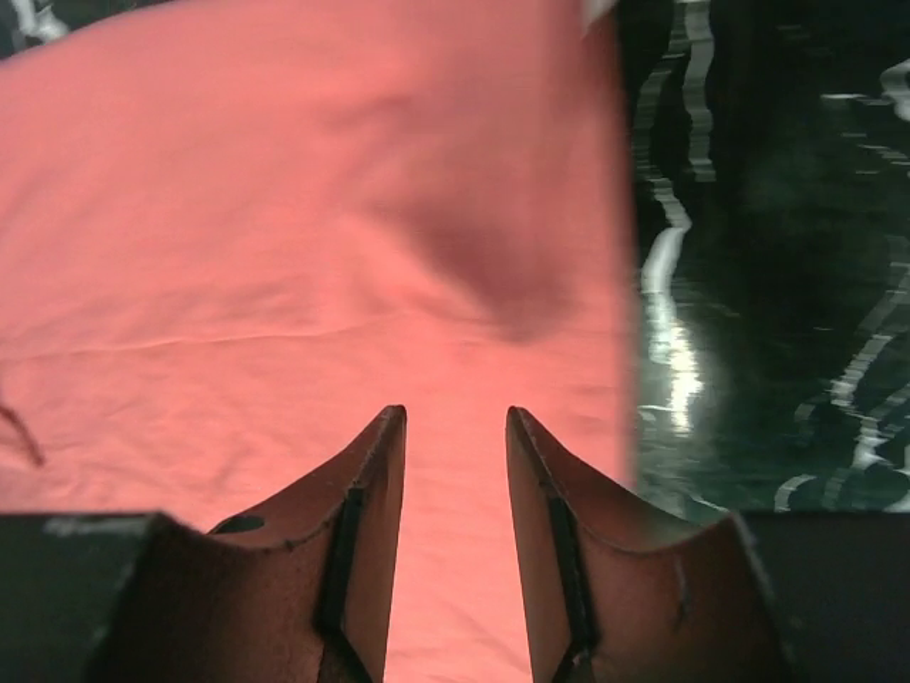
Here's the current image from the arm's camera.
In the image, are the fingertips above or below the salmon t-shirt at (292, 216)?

below

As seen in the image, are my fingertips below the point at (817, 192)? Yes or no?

yes

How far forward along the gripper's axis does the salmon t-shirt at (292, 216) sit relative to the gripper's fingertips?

9.8 centimetres

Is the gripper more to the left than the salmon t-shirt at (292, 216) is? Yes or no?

no

